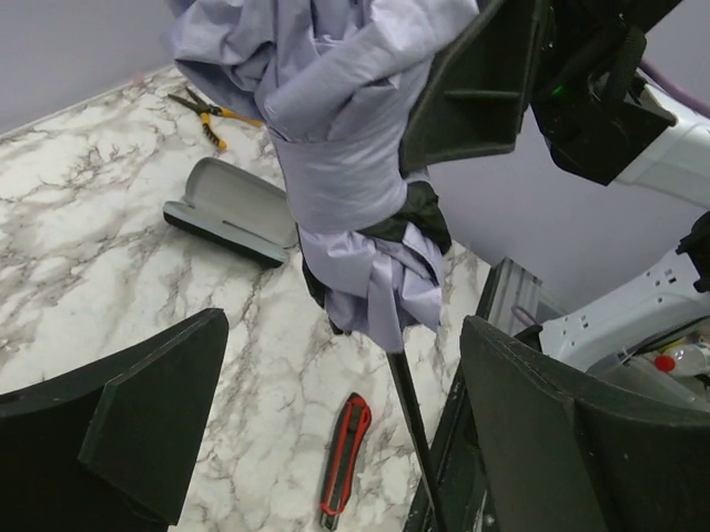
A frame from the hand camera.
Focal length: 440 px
Has the canopy located at (333, 167) got more than 83 mm of space between it and the camera?
A. Yes
B. No
-> A. Yes
How far off is the spot at pixel (581, 92) from whoever took this picture?
A. 258 mm
B. 37 mm
C. 71 mm
D. 135 mm
-> A. 258 mm
Between the spot at pixel (219, 274) and the spot at pixel (231, 395), which is at greater depth?
A. the spot at pixel (219, 274)
B. the spot at pixel (231, 395)
-> A. the spot at pixel (219, 274)
The spot at pixel (72, 263) farther than the spot at pixel (662, 272) by?
A. 83 mm
B. 131 mm
-> A. 83 mm
Determine whether the spot at pixel (322, 91) is positioned at a distance of less than 200 mm from the camera.
A. No
B. Yes
-> B. Yes
the camera and the spot at pixel (300, 418) less than 260 mm apart?
A. No
B. Yes
-> A. No
From the canopy located at (333, 167), how far is the spot at pixel (231, 395)?
A. 258 mm
B. 444 mm
-> B. 444 mm
